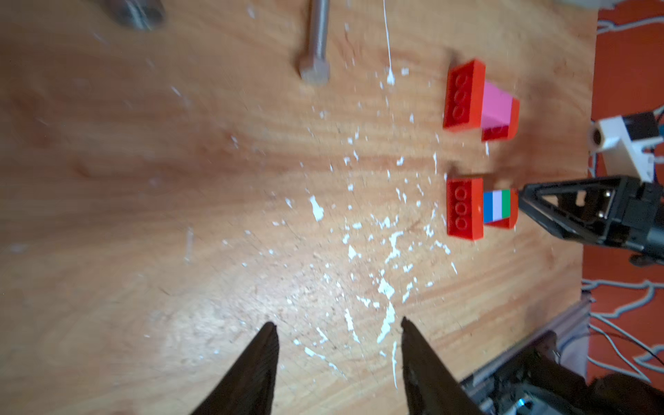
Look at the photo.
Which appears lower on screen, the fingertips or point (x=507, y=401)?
Point (x=507, y=401)
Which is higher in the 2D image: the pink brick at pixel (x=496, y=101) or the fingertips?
The pink brick at pixel (x=496, y=101)
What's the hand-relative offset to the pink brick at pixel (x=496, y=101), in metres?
Right by 0.181 m / up by 0.064 m / forward by 0.216 m
